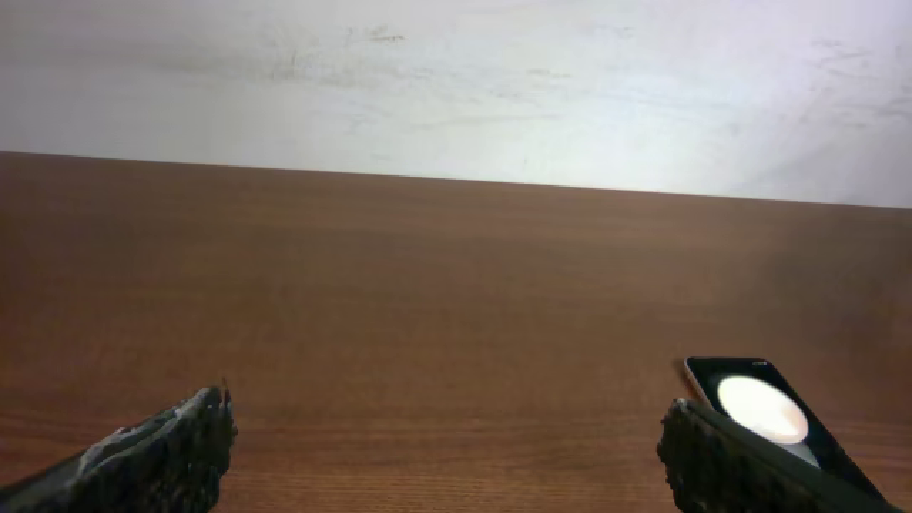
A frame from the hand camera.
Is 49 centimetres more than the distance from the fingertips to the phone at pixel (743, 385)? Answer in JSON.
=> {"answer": true}
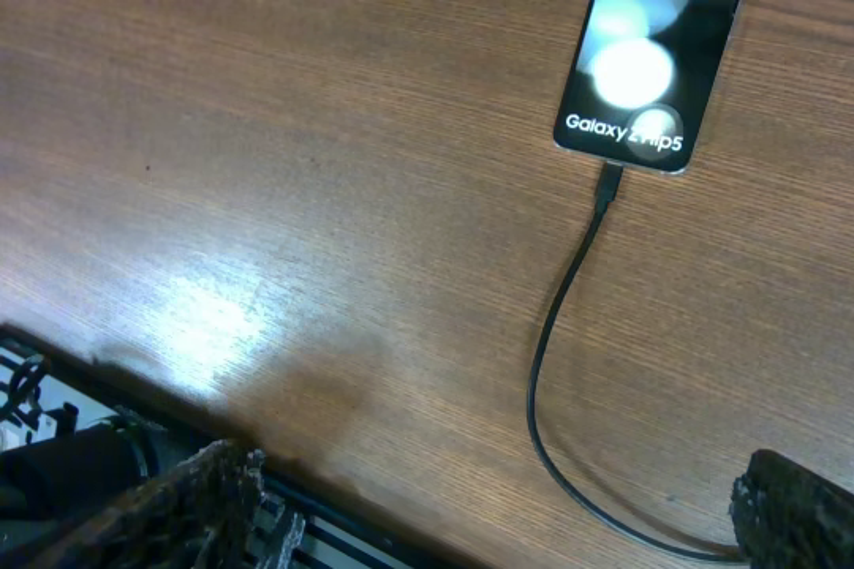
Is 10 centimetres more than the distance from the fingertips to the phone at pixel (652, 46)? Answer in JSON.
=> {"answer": false}
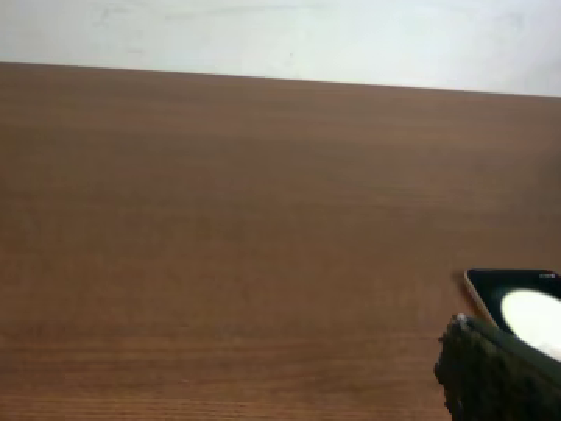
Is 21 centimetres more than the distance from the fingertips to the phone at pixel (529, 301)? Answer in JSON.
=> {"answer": false}
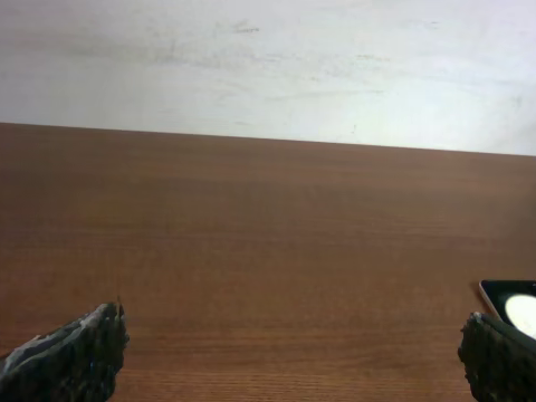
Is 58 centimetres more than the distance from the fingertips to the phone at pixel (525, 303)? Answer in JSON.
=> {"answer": true}
